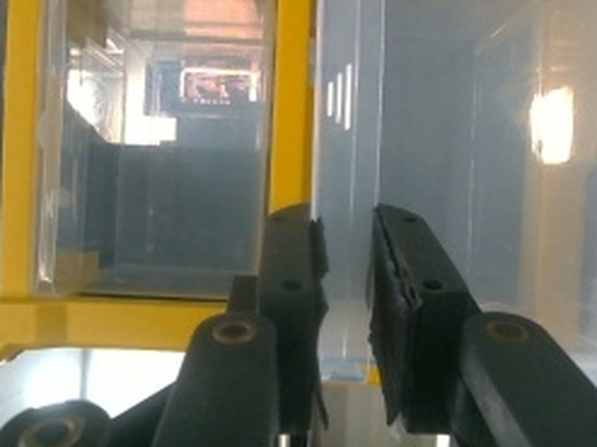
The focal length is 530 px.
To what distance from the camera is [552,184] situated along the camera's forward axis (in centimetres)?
18.2

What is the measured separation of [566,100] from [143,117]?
0.494 ft

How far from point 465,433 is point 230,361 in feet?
0.116

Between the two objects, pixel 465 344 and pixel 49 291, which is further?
pixel 49 291

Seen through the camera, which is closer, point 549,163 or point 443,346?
point 443,346

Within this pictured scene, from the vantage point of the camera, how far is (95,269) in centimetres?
19.5

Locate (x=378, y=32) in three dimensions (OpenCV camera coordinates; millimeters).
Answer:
(15, -35, 97)

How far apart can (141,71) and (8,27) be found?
1.83 inches

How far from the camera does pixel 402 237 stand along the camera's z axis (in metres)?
0.095

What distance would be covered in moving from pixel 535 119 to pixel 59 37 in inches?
6.70

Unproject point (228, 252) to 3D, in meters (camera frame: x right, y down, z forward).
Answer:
(-0.026, 0.011, 0.194)

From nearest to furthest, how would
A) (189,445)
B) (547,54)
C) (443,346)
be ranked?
(189,445) → (443,346) → (547,54)

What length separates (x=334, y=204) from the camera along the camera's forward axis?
0.101 m

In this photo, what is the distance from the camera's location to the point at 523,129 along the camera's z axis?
0.600 ft

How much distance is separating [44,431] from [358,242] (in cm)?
6.4

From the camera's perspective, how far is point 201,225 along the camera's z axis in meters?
0.195

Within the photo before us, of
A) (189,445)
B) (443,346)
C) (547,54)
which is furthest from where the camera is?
(547,54)

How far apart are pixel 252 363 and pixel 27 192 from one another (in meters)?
0.149

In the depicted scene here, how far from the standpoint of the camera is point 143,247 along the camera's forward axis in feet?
0.643

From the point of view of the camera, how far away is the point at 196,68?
19.5 cm

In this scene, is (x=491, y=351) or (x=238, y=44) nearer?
(x=491, y=351)

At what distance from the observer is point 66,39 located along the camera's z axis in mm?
186

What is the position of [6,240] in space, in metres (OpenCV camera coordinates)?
(-0.103, 0.006, 0.182)
